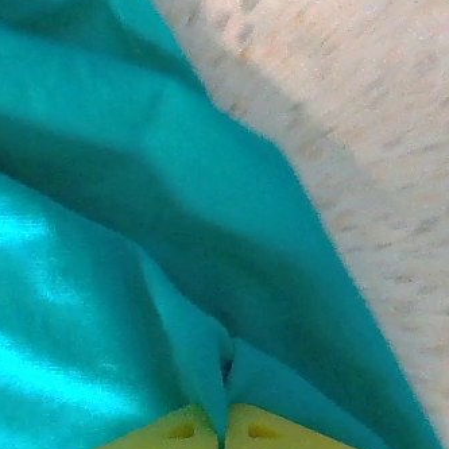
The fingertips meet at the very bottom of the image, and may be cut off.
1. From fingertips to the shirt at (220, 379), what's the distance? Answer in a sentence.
Measured at the fingertips, my distance to the shirt at (220, 379) is 0.01 m.
